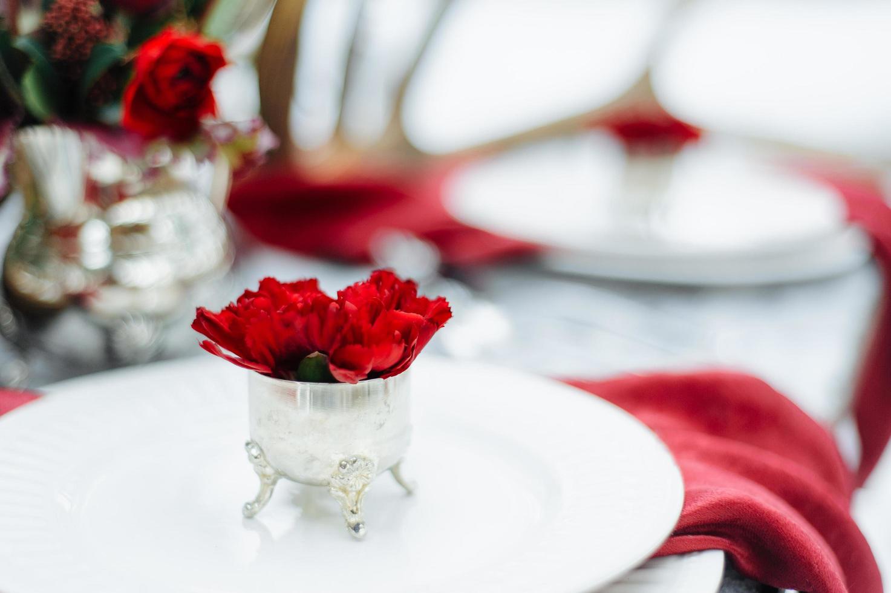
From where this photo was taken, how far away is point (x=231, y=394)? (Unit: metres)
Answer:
0.523 m, roughly.
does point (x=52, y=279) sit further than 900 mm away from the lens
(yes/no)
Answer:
no
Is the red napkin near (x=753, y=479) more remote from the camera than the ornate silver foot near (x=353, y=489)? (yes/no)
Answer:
yes
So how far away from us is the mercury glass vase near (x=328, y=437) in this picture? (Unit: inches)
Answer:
It's roughly 17.1 in from the lens.
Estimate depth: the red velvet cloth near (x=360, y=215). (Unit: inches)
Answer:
About 33.8 in from the camera.
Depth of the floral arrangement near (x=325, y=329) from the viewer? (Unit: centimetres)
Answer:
I'd estimate 41.7 cm.
